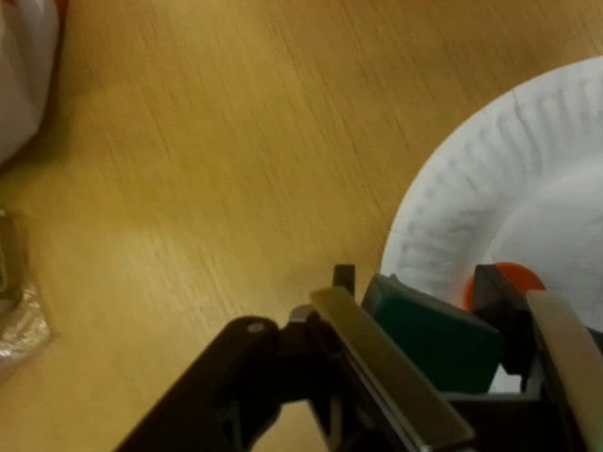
How far does the camera sit from the dark green block located at (437, 339), in centimetres? Round it. Just the number. Answer: 13
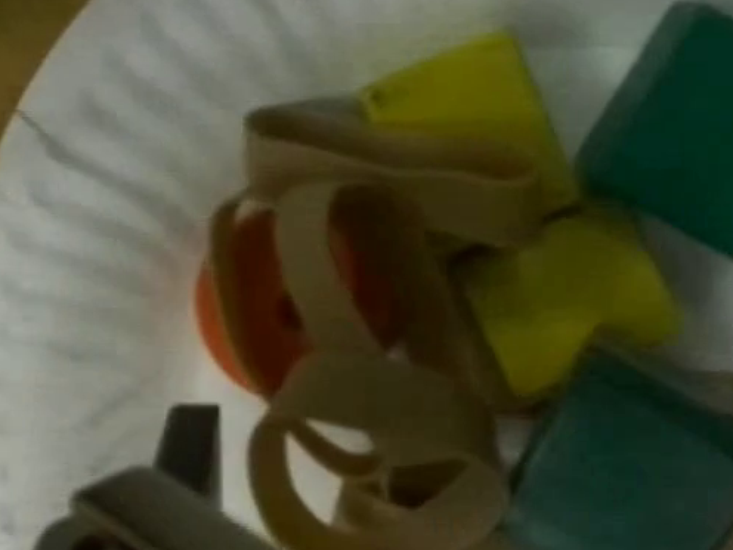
How far does the camera sit from the teal block located at (645, 484), in centimetres? Round it. Just the number. Answer: 17
